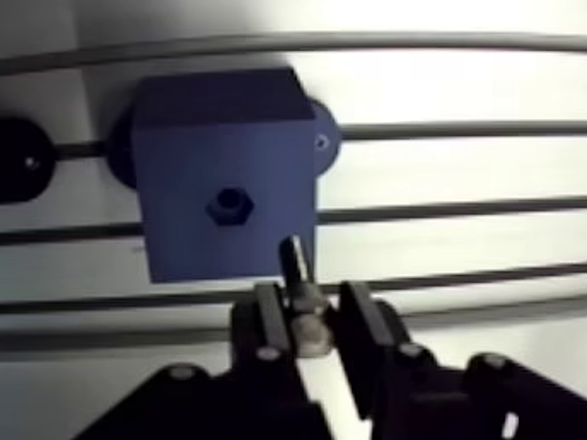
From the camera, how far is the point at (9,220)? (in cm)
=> 34.0
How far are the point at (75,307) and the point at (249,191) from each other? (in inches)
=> 6.7
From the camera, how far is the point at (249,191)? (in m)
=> 0.271
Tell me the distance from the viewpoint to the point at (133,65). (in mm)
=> 307
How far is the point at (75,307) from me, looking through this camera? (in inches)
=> 14.9
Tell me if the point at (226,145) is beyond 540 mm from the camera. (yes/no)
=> no
